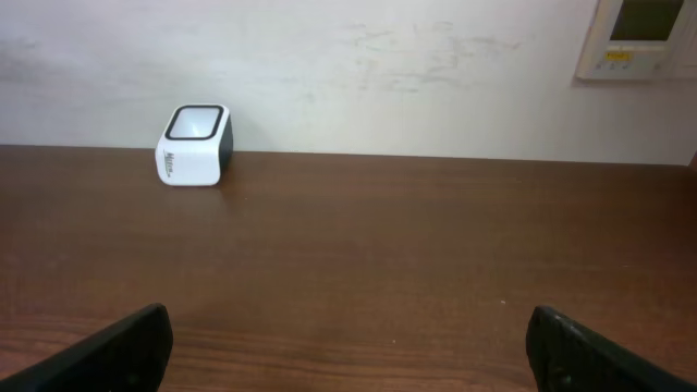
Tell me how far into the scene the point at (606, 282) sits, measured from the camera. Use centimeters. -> The point at (606, 282) has a depth from the camera of 35.4cm.
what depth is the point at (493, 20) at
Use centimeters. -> Measured from the camera, the point at (493, 20) is 51.1cm away.
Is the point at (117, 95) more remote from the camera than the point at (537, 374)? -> yes
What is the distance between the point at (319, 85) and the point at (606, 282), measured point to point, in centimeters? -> The real-world distance between the point at (319, 85) and the point at (606, 282) is approximately 46.1cm.
